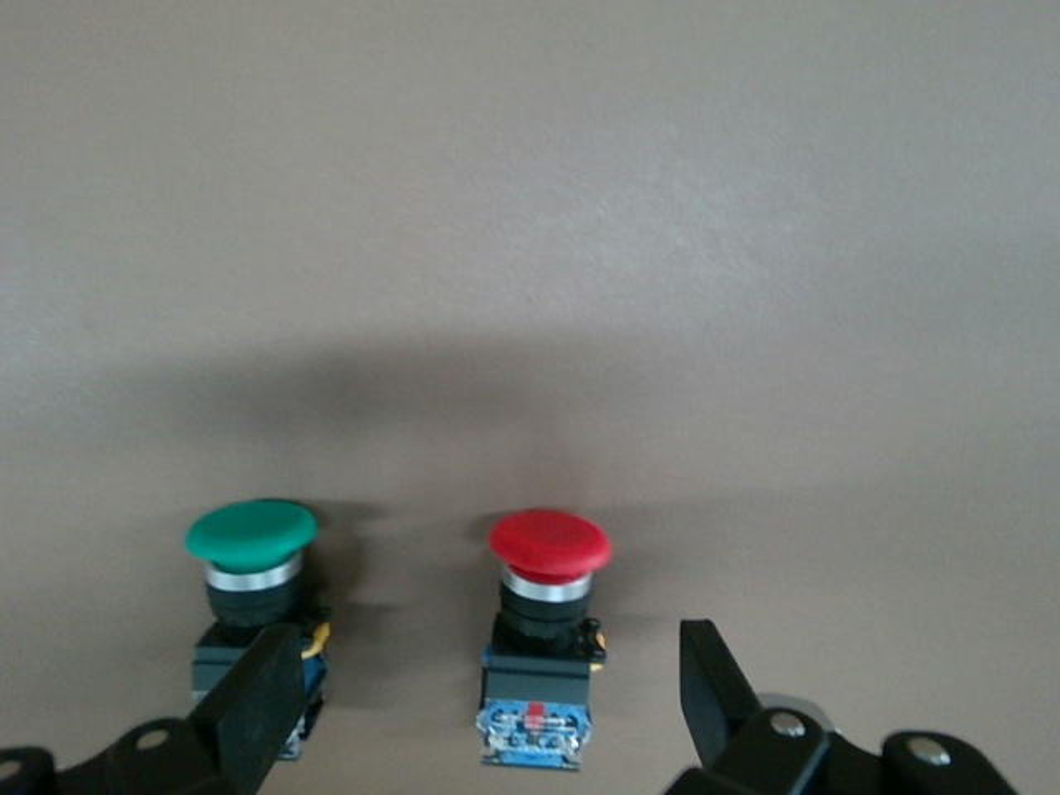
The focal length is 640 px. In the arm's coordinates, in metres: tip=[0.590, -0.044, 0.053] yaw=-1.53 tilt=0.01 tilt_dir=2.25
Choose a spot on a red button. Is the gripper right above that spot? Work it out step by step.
Red button: at (550, 547)
Where the gripper would land: (499, 573)
Offset right in the picture ≈ 0.016 m
Offset up in the picture ≈ 0.008 m
Picture right, in the arm's axes = (cos(yaw), sin(yaw)) = (cos(-1.53), sin(-1.53)) = (0.041, -0.999)
Picture up, in the arm's axes = (-sin(yaw), cos(yaw)) = (0.999, 0.041)
Move = offset right * picture right + offset up * picture up = 0.016 * (0.041, -0.999) + 0.008 * (0.999, 0.041) = (0.009, -0.016) m
New position = tip + move = (0.590, -0.044) + (0.009, -0.016) = (0.599, -0.060) m
Distance to move = sqrt(0.009^2 + (-0.016)^2) = 0.018 m
Lined up (within 0.02 m)? 0.018 < 0.02, so yes
